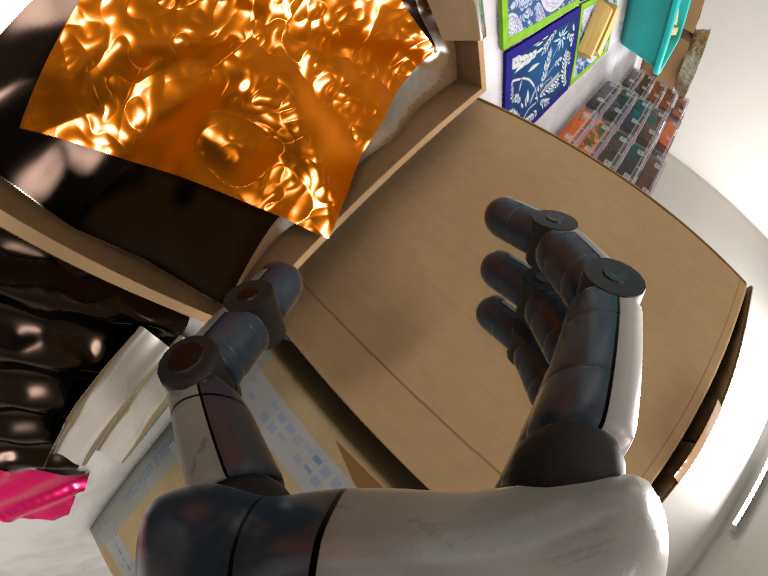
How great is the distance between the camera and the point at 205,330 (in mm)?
98

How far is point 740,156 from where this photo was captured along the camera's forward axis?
1.086 meters

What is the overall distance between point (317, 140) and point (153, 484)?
13.58 inches

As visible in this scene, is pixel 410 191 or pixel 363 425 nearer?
pixel 410 191

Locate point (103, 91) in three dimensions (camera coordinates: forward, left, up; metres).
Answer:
(0.082, 0.110, 0.077)

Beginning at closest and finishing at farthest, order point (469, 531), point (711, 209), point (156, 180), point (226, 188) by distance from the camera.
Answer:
1. point (469, 531)
2. point (156, 180)
3. point (226, 188)
4. point (711, 209)

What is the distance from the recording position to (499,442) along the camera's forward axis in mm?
167

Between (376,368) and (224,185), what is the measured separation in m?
0.136

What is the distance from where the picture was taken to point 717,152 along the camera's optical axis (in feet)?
4.041

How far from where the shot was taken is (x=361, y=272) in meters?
0.226

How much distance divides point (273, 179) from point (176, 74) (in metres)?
0.079

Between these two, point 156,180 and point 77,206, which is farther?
point 156,180

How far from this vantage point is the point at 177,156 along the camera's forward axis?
0.129 metres

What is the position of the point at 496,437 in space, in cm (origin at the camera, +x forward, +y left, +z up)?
(16.9, -6.3, -8.4)

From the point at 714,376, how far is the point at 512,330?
19.4 centimetres

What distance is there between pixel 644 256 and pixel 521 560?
23.2 centimetres

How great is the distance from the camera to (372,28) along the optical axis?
151 mm

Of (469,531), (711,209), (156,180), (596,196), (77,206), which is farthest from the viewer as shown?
(711,209)

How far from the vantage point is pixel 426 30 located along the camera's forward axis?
169mm

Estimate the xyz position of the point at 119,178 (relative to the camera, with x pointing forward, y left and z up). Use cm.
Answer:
(10.8, 11.4, 4.7)

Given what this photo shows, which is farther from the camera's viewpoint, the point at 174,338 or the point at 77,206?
the point at 174,338

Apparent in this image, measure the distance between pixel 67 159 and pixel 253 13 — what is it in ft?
0.337

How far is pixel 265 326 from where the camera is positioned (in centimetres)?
11.2
